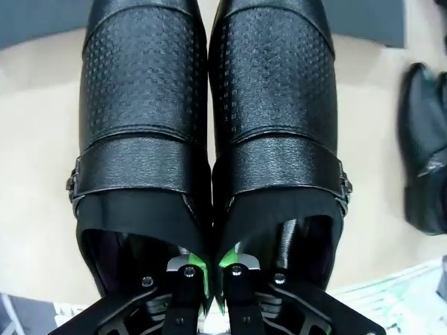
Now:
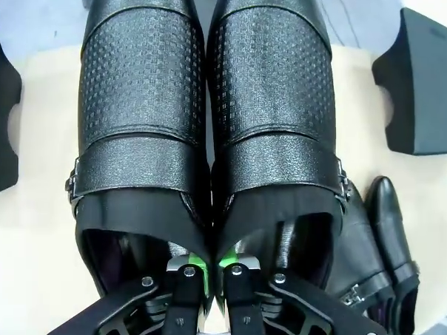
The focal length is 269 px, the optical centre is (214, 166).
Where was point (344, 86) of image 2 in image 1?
out of view
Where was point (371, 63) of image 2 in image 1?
out of view
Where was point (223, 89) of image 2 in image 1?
moved
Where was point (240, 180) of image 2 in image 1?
moved
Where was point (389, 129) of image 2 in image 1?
[446, 39]
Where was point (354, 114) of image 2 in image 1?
[420, 19]
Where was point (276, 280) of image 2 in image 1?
on the gripper
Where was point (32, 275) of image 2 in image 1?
hidden
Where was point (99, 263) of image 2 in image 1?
on the gripper
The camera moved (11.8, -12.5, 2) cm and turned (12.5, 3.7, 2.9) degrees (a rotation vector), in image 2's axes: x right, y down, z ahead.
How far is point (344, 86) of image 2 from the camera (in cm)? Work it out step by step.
Match in image 1: out of view, so can't triangulate
Estimated depth ≈ 39.8 cm
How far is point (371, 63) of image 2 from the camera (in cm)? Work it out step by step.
Match in image 1: out of view, so can't triangulate
Estimated depth ≈ 41.6 cm
